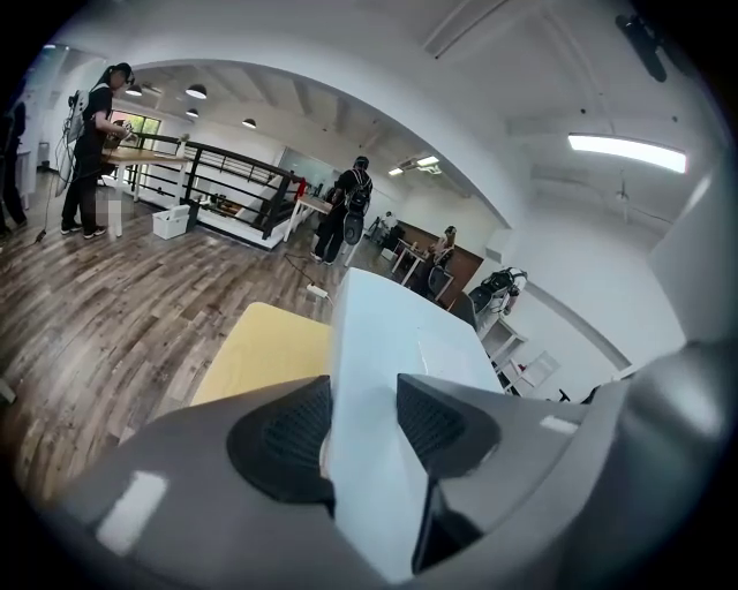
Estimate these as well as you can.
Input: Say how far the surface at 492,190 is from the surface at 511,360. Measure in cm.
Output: 259.8 cm
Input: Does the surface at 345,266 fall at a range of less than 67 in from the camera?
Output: no
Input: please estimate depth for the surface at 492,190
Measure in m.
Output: 2.192 m
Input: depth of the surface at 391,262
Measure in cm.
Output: 578.7 cm
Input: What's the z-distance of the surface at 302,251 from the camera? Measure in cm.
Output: 264.2 cm
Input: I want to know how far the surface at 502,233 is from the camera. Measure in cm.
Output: 279.9 cm
